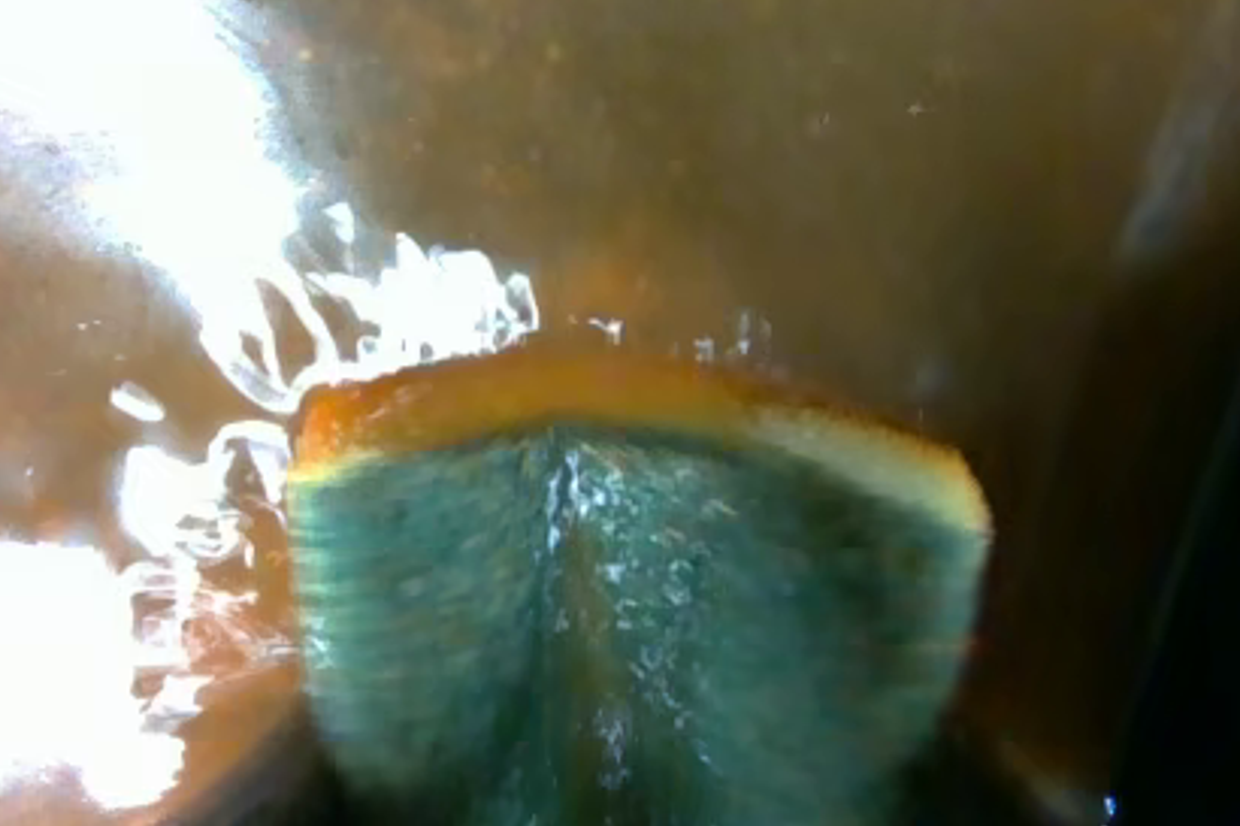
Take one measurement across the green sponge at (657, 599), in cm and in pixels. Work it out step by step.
Physical size ≈ 5.7 cm
Edges: (297, 599), (978, 599)
Apparent size = 978 − 297 = 681 px
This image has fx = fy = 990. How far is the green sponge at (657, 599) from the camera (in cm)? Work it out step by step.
Distance from the camera = focal length × physical size / apparent size = 990 × 5.7 / 681 = 8.3 cm
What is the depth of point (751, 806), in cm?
8.1
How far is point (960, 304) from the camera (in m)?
0.095
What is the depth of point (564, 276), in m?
0.093
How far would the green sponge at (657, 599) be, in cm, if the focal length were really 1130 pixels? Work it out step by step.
Distance from the camera = focal length × physical size / apparent size = 1130 × 5.7 / 681 = 9.5 cm
